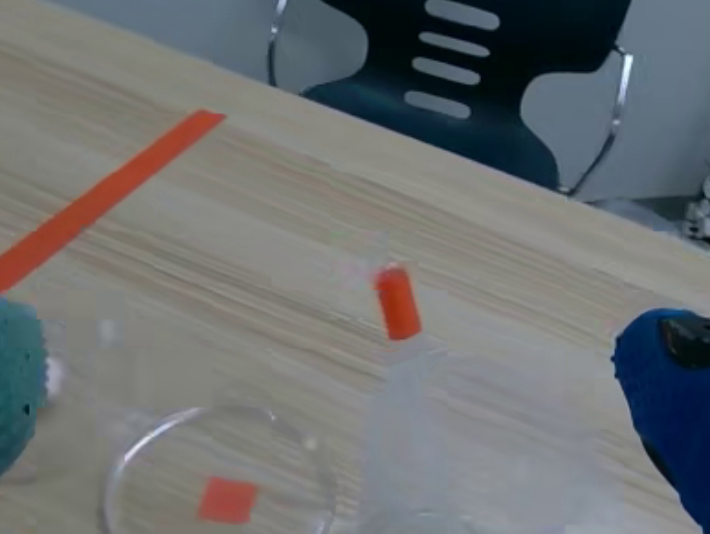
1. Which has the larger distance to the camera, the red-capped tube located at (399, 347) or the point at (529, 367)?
The point at (529, 367).
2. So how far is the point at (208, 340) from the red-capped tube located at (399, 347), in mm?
The distance is about 157 mm.
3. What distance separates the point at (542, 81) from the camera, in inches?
Estimated at 59.3 in.
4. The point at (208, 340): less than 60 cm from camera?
Yes
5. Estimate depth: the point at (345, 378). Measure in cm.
The point at (345, 378) sits about 35.9 cm away.
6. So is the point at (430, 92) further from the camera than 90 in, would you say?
No
